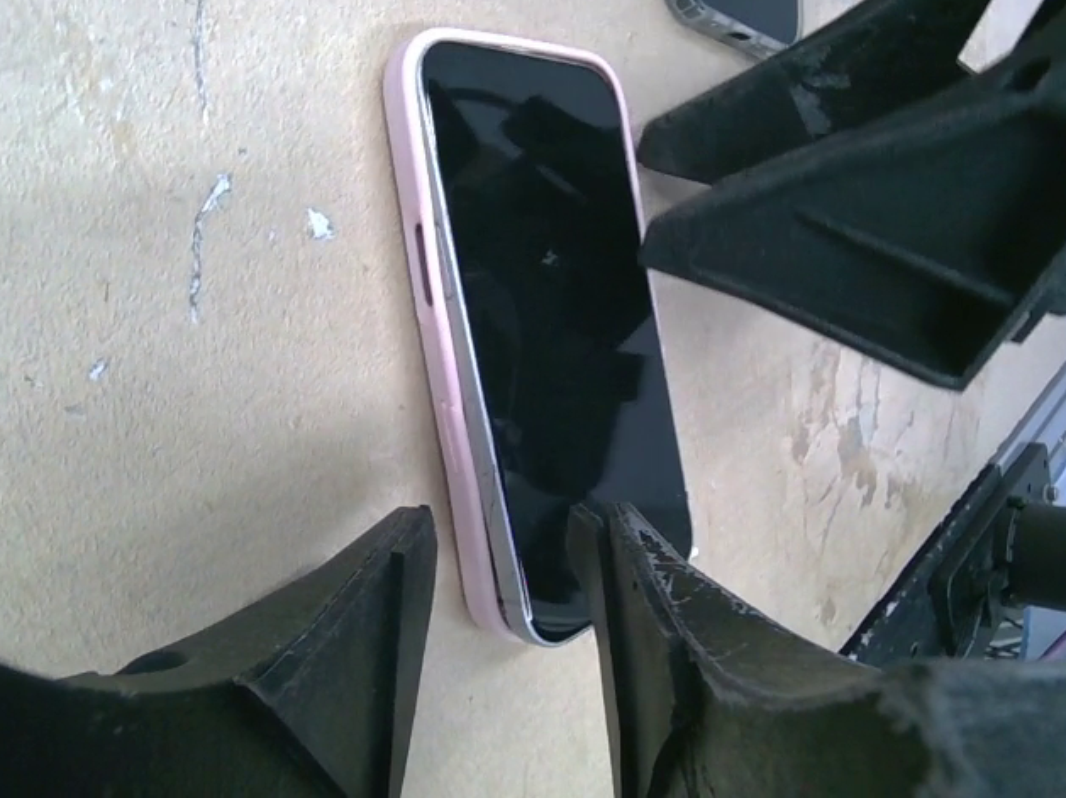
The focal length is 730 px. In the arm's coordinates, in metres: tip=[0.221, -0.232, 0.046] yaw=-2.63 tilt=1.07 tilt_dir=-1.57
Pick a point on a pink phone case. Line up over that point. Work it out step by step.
Pink phone case: at (400, 82)
Spot straight below the gripper: (415, 505)
Offset right in the image ≈ -0.015 m
Offset up in the image ≈ 0.094 m
Image right, in the arm's axes = (cos(yaw), sin(yaw)) = (cos(-2.63), sin(-2.63)) = (-0.872, -0.490)
Image up, in the arm's axes = (-sin(yaw), cos(yaw)) = (0.490, -0.872)
Move = offset right × image right + offset up × image up = -0.015 × (-0.872, -0.490) + 0.094 × (0.490, -0.872) = (0.059, -0.075) m
Goal = tip + move = (0.221, -0.232) + (0.059, -0.075) = (0.280, -0.307) m
Length of the move = √(0.059² + (-0.075)²) = 0.095 m
Lined up already (within 0.02 m)? 0.095 ≥ 0.02, so no
